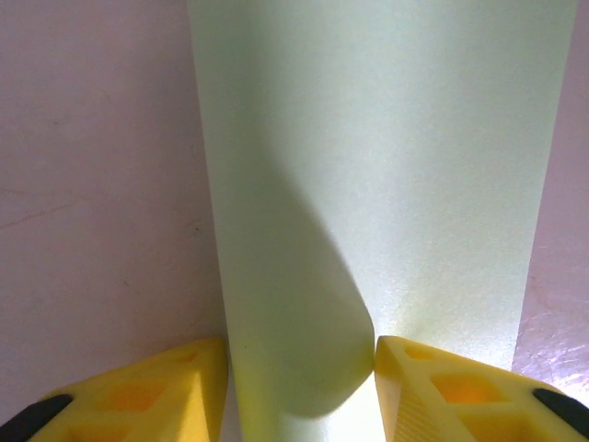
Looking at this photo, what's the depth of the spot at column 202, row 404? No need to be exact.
71 millimetres from the camera.

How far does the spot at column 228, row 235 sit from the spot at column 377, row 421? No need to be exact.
Somewhere around 67 millimetres.

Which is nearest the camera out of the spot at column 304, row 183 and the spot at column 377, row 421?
It looks like the spot at column 304, row 183 is nearer.

